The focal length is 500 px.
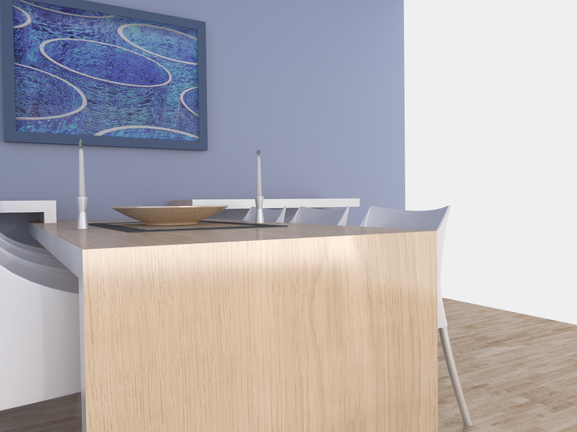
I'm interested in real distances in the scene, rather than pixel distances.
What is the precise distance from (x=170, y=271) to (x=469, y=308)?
316 centimetres

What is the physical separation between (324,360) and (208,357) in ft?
1.07

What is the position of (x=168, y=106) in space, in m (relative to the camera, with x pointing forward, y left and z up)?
(3.39, 0.82, 0.74)

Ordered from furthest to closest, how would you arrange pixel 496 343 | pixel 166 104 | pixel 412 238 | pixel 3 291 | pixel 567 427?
pixel 166 104 → pixel 496 343 → pixel 567 427 → pixel 412 238 → pixel 3 291

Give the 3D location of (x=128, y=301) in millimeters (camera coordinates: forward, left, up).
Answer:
(1062, 340, -183)

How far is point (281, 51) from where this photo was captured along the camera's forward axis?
3.90 metres

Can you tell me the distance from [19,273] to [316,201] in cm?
230

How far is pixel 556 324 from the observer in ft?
10.7

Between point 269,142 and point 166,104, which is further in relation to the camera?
point 269,142

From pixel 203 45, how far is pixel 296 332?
2.76 m

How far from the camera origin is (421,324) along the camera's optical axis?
1488 mm

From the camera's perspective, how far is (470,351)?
267cm

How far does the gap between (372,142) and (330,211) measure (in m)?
2.03

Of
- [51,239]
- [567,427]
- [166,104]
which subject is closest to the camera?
[51,239]

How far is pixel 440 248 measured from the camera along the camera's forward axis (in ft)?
5.75

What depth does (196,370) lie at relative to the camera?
3.74ft

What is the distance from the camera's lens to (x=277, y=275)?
4.07 feet

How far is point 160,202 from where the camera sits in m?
3.45

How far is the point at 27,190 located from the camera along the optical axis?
3.04 m

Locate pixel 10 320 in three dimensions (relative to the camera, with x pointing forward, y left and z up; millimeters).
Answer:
(1091, 607, -228)

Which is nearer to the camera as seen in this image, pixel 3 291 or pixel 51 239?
pixel 3 291

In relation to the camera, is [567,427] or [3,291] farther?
[567,427]

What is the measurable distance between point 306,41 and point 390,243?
2.99 metres
